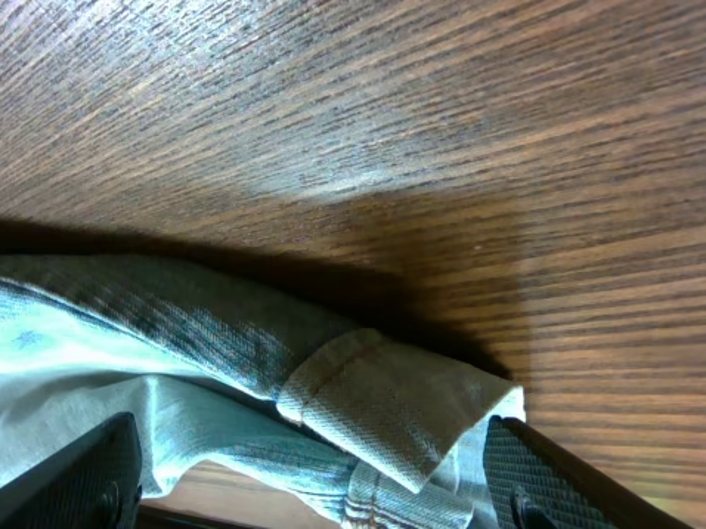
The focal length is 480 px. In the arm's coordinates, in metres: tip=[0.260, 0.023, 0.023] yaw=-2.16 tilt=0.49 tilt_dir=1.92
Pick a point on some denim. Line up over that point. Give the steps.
Denim: at (18, 345)
Where the gripper would land: (339, 387)
Error right in the image ≈ -0.114 m
Error up in the image ≈ -0.045 m (as if seen from straight overhead; perspective puts the point's pixel above the landing spot)
Image right, in the arm's axes = (cos(yaw), sin(yaw)) = (cos(-2.16), sin(-2.16)) = (-0.556, -0.831)
Image up, in the arm's axes = (-sin(yaw), cos(yaw)) = (0.831, -0.556)
Move = error right × image right + error up × image up = -0.114 × (-0.556, -0.831) + (-0.045) × (0.831, -0.556) = (0.026, 0.120) m
New position = tip + move = (0.260, 0.023) + (0.026, 0.120) = (0.286, 0.143) m
Distance to move = √(0.026² + 0.120²) = 0.123 m
Lined up before the move (within 0.02 m)? 0.123 ≥ 0.02, so no
